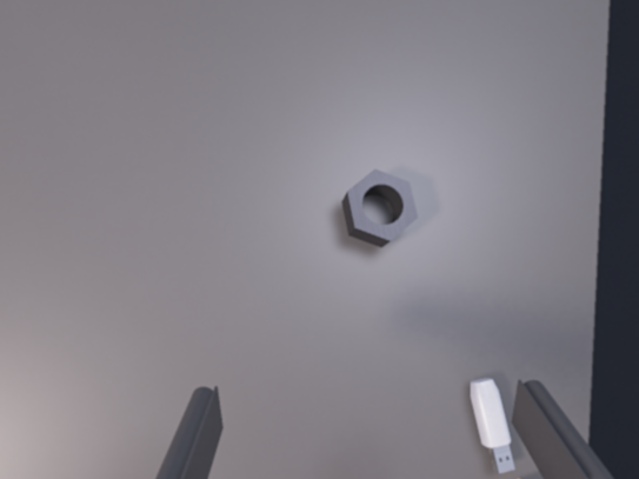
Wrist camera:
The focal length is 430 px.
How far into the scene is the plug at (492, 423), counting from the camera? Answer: 0.200m
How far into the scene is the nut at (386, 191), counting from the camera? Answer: 0.220m
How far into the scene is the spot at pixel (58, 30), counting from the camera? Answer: 0.227m
